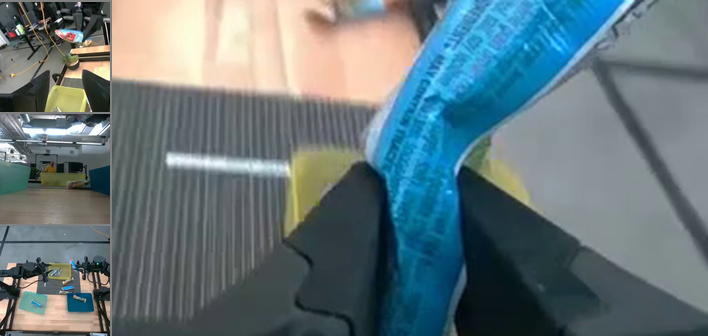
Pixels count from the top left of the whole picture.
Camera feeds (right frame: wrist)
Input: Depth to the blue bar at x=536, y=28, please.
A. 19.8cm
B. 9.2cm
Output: B. 9.2cm
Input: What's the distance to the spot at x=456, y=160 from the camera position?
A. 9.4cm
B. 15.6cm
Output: A. 9.4cm
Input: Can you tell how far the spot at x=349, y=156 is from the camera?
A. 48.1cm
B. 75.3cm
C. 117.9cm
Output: A. 48.1cm
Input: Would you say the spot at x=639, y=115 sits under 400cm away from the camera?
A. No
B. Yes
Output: B. Yes
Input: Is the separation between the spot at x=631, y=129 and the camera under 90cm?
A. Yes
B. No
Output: B. No
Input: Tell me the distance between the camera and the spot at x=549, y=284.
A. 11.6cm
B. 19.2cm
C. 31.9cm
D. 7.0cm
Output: D. 7.0cm
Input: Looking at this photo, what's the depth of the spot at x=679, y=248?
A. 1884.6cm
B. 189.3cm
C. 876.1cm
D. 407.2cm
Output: B. 189.3cm
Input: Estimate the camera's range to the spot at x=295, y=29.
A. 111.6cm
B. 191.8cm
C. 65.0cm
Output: C. 65.0cm
